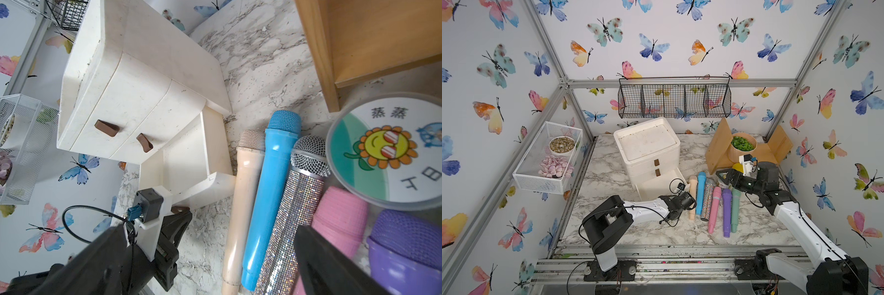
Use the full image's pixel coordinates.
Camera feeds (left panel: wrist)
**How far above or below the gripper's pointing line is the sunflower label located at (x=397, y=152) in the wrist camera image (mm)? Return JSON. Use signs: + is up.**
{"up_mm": 14}

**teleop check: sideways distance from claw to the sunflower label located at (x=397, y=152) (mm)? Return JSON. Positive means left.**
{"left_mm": -143}

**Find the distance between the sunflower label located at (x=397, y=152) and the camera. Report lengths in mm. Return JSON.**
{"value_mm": 138}

